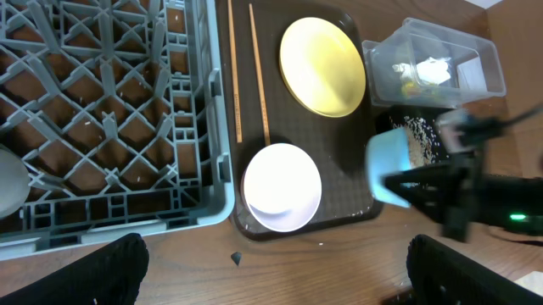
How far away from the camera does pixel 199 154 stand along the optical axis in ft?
1.200

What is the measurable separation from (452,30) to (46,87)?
0.689 meters

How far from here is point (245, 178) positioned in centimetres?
36.1

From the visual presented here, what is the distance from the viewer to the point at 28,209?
0.274 meters

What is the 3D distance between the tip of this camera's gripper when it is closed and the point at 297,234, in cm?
34.6

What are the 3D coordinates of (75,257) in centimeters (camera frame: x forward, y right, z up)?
(30.2, -21.9, -11.6)

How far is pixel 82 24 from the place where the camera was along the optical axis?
320 mm

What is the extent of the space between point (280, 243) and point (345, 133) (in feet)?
0.755

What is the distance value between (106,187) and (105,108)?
0.094 metres

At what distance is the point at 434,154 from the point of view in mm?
609

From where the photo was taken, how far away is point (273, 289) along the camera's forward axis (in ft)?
1.306

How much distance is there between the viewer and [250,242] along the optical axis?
0.393m

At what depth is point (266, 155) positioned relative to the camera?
389 millimetres

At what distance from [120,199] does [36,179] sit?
0.263ft

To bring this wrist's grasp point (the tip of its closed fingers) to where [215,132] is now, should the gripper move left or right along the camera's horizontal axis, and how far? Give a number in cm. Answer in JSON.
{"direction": "left", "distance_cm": 6.2}

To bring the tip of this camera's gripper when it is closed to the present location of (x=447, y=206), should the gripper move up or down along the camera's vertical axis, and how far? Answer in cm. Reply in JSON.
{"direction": "down", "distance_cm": 2.4}

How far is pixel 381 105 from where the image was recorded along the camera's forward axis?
56.1 cm

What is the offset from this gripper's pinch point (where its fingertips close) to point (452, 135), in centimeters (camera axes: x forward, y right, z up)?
(18.7, 18.6, 5.2)

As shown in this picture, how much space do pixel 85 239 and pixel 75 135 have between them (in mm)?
143

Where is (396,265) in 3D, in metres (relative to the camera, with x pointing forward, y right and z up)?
(0.516, 0.232, -0.213)

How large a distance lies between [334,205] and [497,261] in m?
0.525

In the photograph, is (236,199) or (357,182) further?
(357,182)

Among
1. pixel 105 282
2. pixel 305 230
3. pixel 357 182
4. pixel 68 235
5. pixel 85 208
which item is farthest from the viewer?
pixel 357 182

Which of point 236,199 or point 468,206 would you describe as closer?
point 468,206

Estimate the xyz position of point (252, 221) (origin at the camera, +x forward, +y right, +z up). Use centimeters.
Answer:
(39.7, -3.0, -9.9)

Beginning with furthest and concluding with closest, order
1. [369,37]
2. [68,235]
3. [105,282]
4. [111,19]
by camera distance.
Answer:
[369,37]
[111,19]
[68,235]
[105,282]

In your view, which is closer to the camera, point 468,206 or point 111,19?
point 468,206
